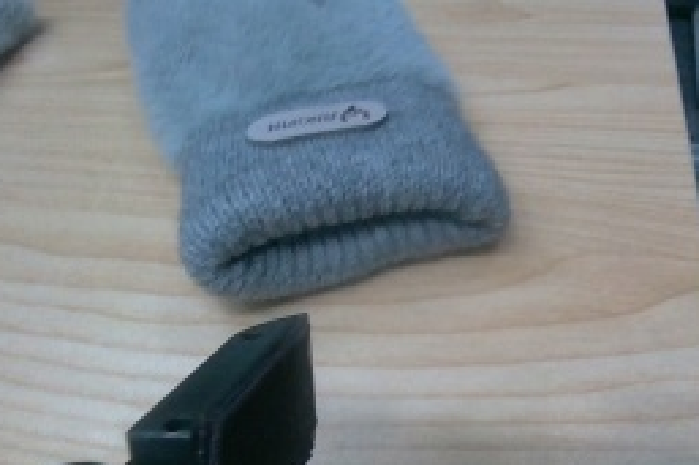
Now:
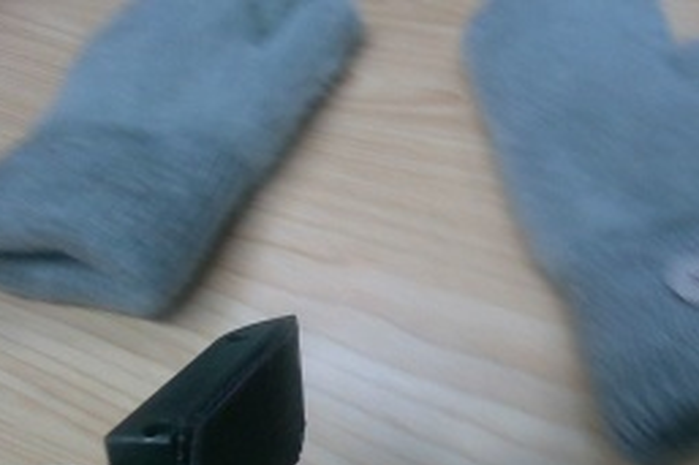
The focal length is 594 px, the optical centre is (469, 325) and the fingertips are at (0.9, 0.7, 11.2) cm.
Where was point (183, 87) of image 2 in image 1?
out of view
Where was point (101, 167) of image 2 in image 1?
out of view
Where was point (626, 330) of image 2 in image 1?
[202, 176]
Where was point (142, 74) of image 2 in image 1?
out of view
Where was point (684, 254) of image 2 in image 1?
[272, 113]
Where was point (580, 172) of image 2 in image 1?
[199, 79]
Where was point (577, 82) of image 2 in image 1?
[198, 6]
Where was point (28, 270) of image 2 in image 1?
out of view
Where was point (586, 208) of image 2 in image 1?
[202, 105]
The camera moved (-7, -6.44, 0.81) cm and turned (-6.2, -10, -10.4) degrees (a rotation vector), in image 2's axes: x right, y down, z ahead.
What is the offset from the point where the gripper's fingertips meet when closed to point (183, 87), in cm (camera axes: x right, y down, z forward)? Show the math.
Same point in image 1: out of view, so can't triangulate
Depth ≈ 20.8 cm
Right of the camera = (x - centre x) · depth / focal length = (183 - 469) · 20.8 / 594 = -10.0 cm
Down from the camera = (y - centre y) · depth / focal length = (87 - 325) · 20.8 / 594 = -8.3 cm
Offset = (right, down, depth) - fingertips = (-10.0, -8.3, 20.8) - (0.9, 0.7, 11.2) = (-10.9, -9.0, 9.6) cm
Is that point where the fingertips would close? no
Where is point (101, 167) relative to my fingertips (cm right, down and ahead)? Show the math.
Same point in image 1: out of view, so can't triangulate
Depth ≈ 18.5 cm
Right of the camera ≈ -11.6 cm
Down from the camera ≈ -5.0 cm
Offset = (right, down, depth) - fingertips = (-11.6, -5.0, 18.5) - (0.9, 0.7, 11.2) = (-12.5, -5.7, 7.3) cm
Is that point where the fingertips would close? no
